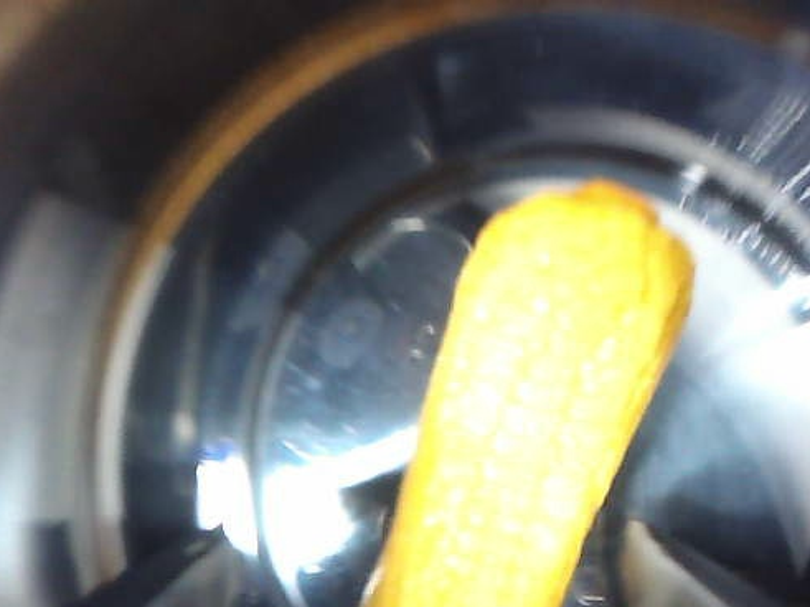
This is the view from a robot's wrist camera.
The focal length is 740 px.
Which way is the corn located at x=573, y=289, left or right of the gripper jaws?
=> Pretty sure it's right.
